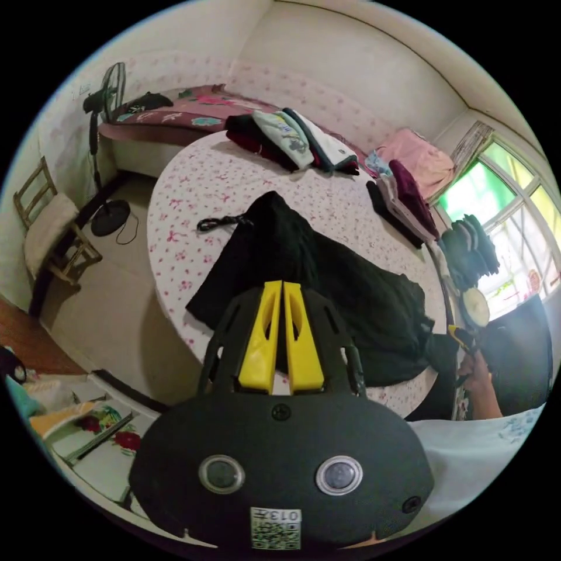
Please tell me the depth of point x=267, y=163 as seen from the camera. 16.7 inches
Compared to point x=180, y=205, how much farther from the lens is point x=302, y=138? 7.2 inches
Please report the distance between the lens and point x=340, y=193. 20.7 inches
